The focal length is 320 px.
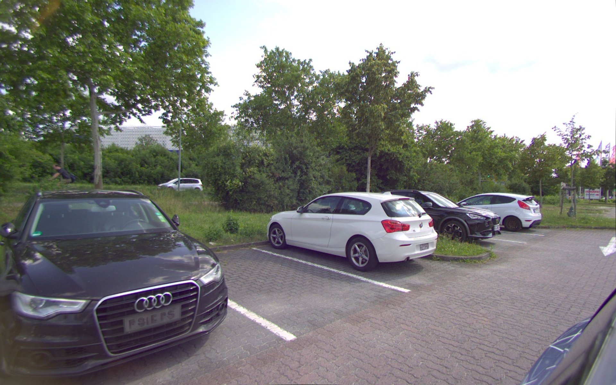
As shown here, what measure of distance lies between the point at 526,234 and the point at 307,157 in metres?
9.83

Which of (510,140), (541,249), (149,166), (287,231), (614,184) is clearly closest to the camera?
(287,231)

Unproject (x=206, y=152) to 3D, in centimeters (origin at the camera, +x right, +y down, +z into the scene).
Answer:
(-451, -164, 1480)

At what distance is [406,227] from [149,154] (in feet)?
178

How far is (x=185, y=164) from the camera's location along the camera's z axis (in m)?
53.1

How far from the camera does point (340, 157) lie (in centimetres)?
2144

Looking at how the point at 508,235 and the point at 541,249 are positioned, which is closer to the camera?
the point at 541,249

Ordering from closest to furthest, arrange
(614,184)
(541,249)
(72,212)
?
(72,212) < (541,249) < (614,184)

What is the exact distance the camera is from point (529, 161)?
82.3 feet

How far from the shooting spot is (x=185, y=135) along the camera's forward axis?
133 feet

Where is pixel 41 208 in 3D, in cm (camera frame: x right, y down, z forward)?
(-298, 22, 362)

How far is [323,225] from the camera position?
6.73 metres

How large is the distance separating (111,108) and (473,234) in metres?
21.4

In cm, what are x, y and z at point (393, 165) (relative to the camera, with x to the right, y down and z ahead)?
(582, -148, 2075)

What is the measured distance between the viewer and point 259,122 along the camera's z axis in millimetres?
30052

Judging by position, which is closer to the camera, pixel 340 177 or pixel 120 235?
pixel 120 235

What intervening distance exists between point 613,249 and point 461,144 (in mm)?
43542

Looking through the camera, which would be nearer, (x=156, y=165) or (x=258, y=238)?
(x=258, y=238)

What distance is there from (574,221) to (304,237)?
13.5 meters

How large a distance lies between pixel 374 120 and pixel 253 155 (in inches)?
320

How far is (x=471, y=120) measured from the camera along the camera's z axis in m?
59.5

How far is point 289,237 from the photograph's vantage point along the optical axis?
25.1 ft

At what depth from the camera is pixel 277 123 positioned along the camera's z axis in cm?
2506
